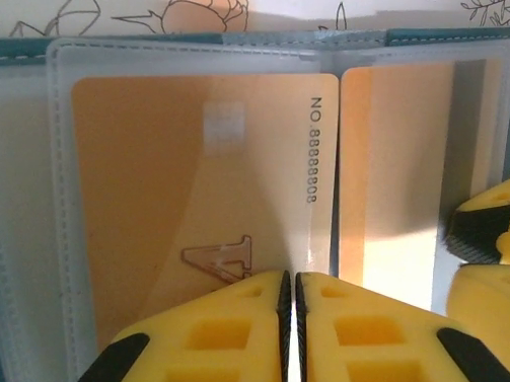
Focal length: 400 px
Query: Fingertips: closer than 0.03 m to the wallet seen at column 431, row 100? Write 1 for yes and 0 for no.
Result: 0
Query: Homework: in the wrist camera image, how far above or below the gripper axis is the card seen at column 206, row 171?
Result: Should be 0.032 m up.
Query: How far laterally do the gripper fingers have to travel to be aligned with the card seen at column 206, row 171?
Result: Should be 0.018 m left.
